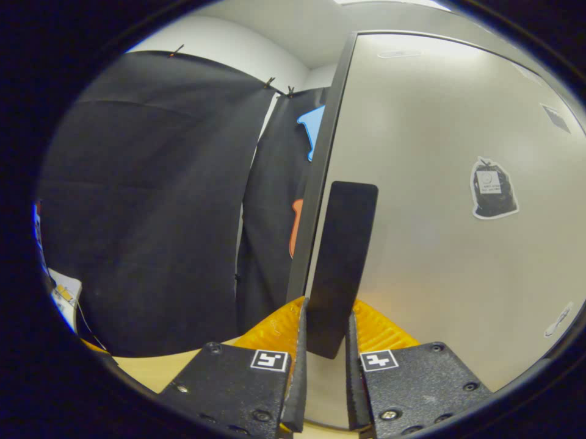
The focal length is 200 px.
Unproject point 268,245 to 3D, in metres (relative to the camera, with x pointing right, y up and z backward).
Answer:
(-0.099, -0.117, -0.778)

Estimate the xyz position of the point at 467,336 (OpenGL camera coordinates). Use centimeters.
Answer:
(12.1, -9.8, -7.2)

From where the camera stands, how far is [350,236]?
0.103m

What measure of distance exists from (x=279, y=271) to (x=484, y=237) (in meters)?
0.733

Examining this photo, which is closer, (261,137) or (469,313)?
(469,313)

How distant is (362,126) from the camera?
13.9 cm

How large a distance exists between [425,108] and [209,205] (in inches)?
29.25

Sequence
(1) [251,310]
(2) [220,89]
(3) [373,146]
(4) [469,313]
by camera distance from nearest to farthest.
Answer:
(4) [469,313]
(3) [373,146]
(2) [220,89]
(1) [251,310]

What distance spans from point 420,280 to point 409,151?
0.105 metres

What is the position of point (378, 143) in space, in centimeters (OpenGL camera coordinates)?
(6.3, 6.8, -13.1)

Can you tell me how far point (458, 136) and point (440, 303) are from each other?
0.458 feet

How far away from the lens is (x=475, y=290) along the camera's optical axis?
0.079 metres

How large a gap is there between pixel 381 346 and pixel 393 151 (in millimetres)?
142

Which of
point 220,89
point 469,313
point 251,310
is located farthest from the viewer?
point 251,310

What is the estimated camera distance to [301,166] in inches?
29.82

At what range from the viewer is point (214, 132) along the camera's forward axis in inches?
26.25

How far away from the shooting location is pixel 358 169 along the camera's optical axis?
0.456 ft

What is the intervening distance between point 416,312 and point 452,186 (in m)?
0.103

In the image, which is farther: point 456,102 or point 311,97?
point 311,97

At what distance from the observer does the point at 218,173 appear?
0.719 metres

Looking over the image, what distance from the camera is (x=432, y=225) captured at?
0.104 metres

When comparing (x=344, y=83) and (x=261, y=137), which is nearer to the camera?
(x=344, y=83)

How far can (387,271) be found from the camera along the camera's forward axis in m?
0.120
